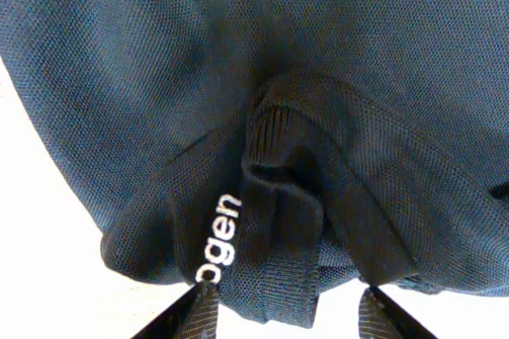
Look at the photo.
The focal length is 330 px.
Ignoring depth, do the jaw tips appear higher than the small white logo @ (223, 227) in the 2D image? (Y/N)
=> N.
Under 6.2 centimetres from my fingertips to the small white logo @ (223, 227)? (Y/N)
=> Y.
